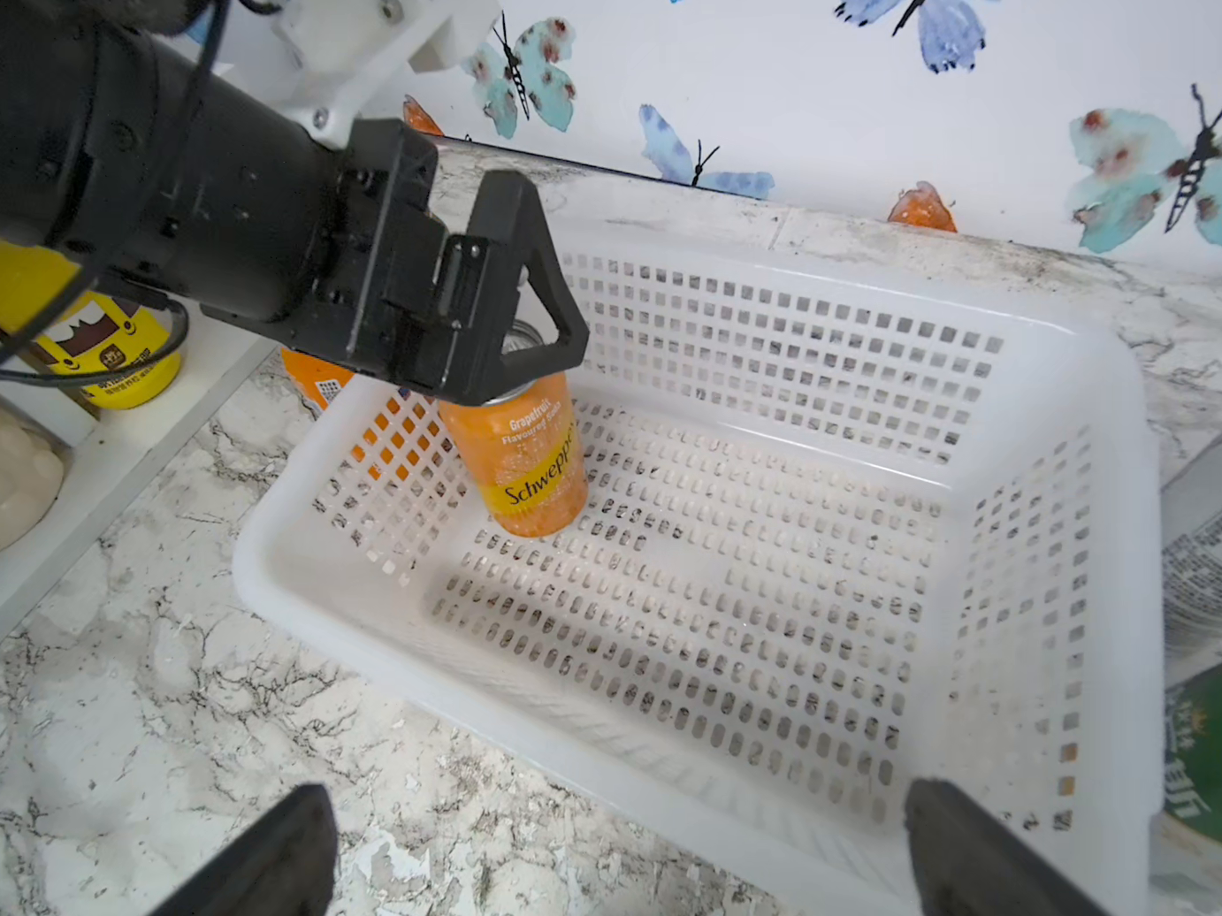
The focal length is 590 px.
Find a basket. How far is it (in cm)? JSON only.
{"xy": [846, 592], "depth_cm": 32.8}
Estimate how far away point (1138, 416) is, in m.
0.245
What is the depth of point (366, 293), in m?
0.157
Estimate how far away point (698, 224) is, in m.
0.519
